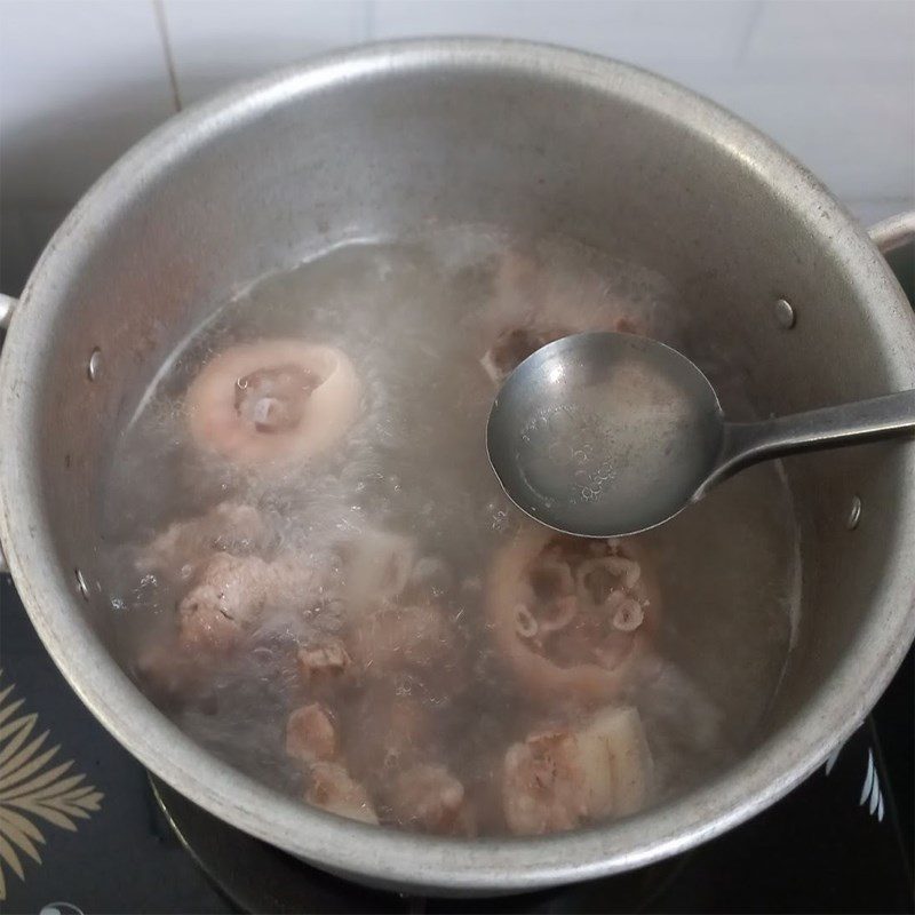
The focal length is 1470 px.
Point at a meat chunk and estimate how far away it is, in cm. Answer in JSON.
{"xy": [573, 612], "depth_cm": 49.1}
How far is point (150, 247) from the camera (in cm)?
50.2
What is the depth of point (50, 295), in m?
0.45
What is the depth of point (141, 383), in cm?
53.1
